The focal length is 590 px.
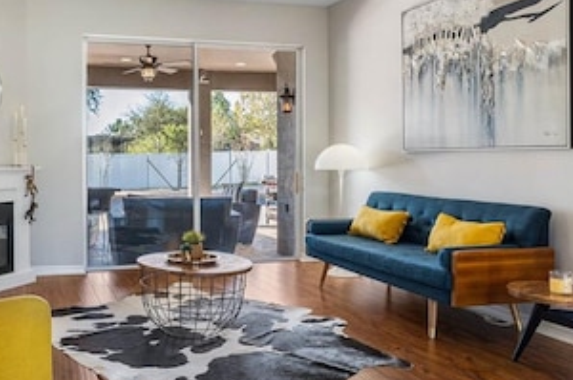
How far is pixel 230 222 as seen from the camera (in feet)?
20.9

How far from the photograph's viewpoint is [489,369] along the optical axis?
3.50m

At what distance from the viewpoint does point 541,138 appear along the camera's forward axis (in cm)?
419

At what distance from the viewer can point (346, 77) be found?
639 cm

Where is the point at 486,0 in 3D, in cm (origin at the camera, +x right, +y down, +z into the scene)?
(139, -137, 455)

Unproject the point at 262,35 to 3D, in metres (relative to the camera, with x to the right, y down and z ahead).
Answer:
(-0.29, -1.68, 6.39)

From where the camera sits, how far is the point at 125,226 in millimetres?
5929

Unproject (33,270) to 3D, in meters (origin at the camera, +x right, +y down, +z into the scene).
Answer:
(-2.40, 0.77, 5.29)

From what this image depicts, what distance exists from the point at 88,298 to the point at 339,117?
3.34 meters

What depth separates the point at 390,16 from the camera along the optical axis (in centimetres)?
565

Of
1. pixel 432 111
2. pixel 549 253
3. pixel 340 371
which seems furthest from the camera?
pixel 432 111

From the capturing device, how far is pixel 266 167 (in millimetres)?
6620

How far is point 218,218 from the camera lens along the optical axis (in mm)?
6275

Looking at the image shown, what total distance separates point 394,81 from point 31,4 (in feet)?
11.5

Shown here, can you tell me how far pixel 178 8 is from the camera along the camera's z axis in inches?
234

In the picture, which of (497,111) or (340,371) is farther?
(497,111)

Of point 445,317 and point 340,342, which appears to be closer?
point 340,342

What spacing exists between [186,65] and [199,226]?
1.70 metres

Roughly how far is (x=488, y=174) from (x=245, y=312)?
204cm

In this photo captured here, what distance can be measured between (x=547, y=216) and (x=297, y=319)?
5.60ft

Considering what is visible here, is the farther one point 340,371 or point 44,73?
point 44,73

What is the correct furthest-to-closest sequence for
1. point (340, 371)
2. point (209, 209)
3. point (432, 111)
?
point (209, 209)
point (432, 111)
point (340, 371)

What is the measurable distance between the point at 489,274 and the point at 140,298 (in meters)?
2.53
